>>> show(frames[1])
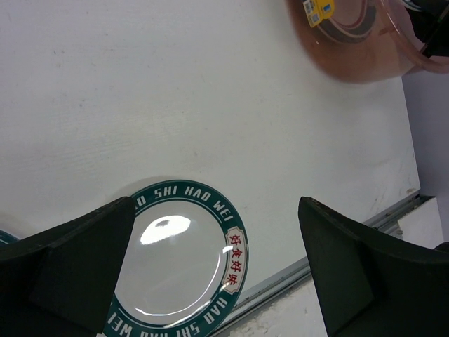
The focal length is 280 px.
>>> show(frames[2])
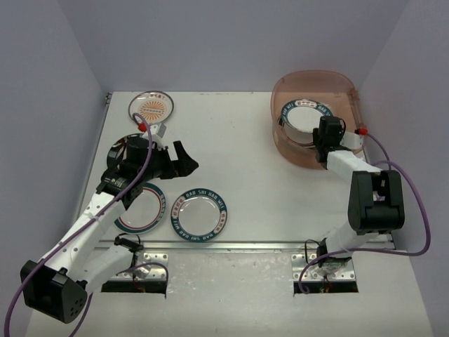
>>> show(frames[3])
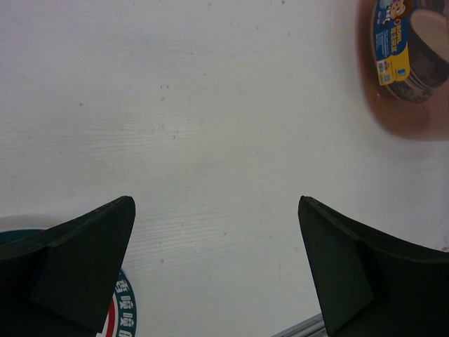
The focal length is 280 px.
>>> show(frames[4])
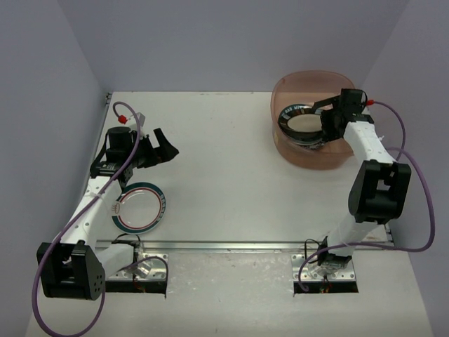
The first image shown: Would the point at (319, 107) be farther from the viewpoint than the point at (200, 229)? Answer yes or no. yes
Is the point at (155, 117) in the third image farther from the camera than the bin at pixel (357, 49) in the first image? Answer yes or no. no
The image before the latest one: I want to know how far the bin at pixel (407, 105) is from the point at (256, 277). 38.2 cm
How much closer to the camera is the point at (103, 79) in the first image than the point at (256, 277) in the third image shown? 6.2 cm
